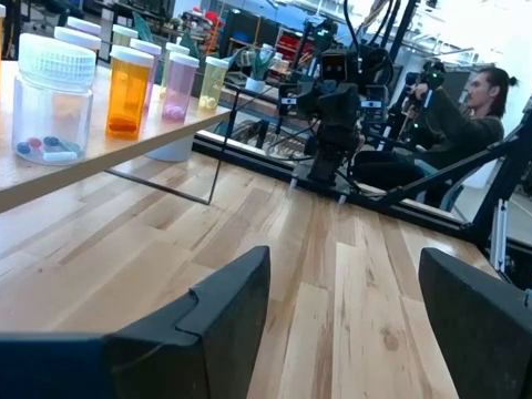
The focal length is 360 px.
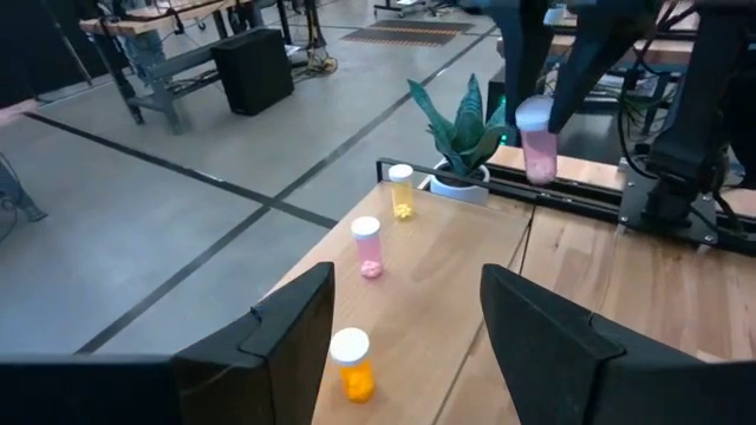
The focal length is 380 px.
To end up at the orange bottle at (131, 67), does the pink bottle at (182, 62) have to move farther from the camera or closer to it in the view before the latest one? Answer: closer
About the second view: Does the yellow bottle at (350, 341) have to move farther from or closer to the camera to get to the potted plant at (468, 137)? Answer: farther
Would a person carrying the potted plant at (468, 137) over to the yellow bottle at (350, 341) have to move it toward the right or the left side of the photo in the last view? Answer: left
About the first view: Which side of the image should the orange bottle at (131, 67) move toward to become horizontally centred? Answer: right
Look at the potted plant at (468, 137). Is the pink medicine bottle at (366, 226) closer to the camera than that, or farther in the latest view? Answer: closer
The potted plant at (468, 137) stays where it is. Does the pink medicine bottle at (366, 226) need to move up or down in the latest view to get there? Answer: up
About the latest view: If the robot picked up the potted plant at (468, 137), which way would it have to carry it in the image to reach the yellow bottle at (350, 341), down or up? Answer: down
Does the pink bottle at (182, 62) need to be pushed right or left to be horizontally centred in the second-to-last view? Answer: right
